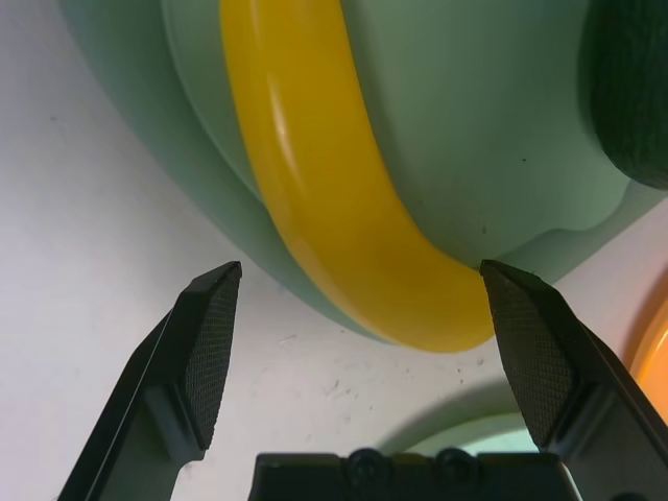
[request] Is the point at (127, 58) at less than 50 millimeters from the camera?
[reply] No
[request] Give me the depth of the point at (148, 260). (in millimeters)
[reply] 150
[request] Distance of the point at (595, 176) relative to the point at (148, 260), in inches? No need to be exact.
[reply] 7
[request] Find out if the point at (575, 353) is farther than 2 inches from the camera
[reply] Yes
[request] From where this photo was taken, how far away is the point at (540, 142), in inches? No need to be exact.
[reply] 6
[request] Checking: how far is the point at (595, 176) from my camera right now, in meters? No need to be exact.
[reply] 0.17
